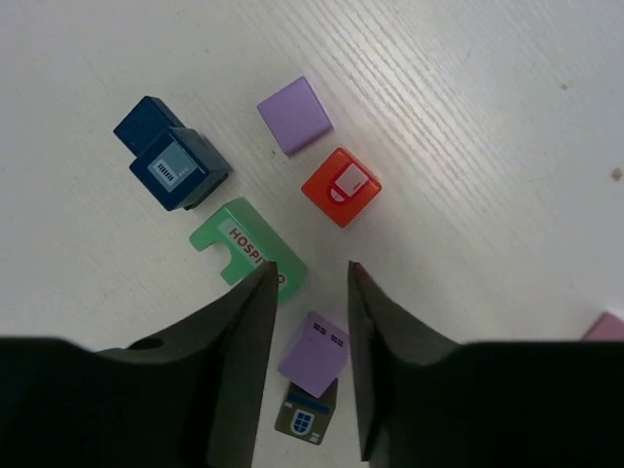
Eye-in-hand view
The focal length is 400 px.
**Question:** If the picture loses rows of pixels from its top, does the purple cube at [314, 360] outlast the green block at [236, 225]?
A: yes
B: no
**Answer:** A

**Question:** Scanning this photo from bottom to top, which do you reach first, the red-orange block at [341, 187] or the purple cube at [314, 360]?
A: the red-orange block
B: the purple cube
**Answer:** B

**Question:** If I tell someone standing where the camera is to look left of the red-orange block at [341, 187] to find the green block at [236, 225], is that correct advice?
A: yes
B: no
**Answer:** A

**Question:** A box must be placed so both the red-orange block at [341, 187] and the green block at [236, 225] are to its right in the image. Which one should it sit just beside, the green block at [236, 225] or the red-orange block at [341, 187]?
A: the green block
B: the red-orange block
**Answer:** A

